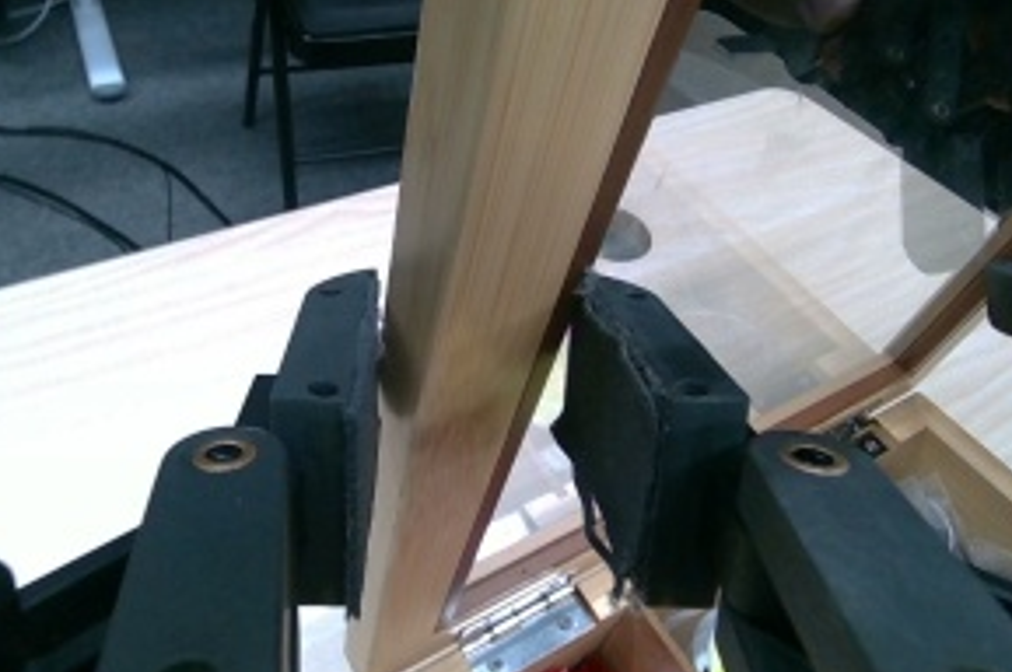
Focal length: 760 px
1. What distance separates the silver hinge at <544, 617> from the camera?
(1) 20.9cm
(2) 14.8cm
1
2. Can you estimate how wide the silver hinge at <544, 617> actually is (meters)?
0.015m
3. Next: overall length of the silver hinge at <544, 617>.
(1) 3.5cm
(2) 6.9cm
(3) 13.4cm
1
